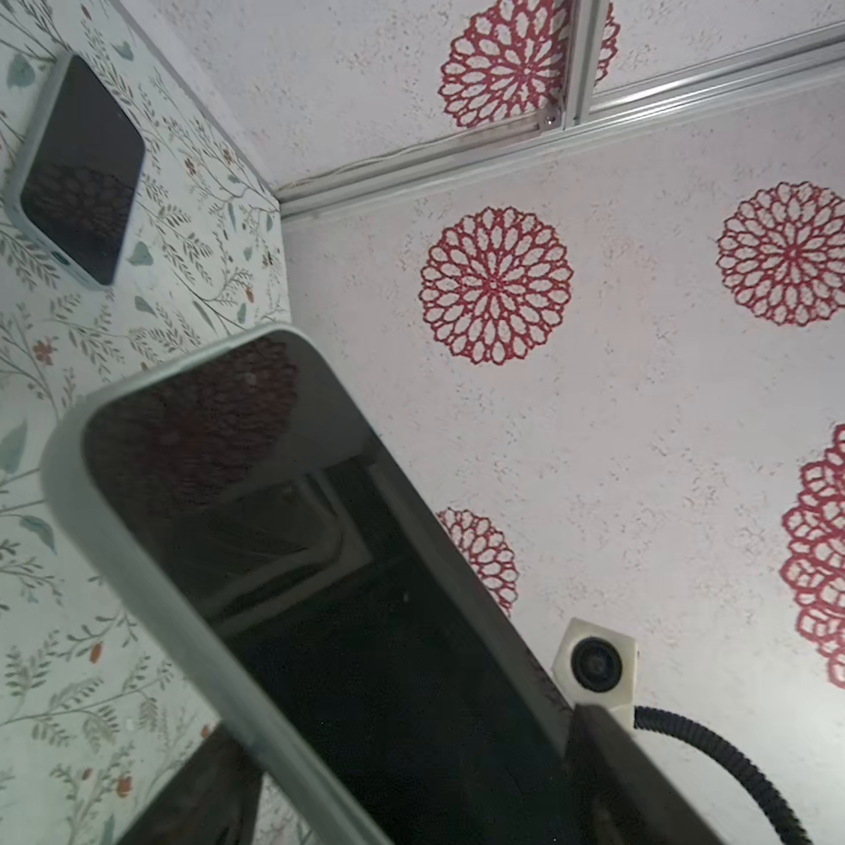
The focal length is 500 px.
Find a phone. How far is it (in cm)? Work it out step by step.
Pixel: (72, 185)
Opposite edges: (21, 152), (137, 186)
Size in the image = sqrt((137 - 21)^2 + (186 - 152)^2) = 121 px
Physical size: about 8.6 cm
Depth = focal length * physical size / size in the image = 500 * 8.6 / 121 = 35.5 cm
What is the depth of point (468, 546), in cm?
67.5
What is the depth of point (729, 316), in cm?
63.4
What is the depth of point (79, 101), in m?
0.349
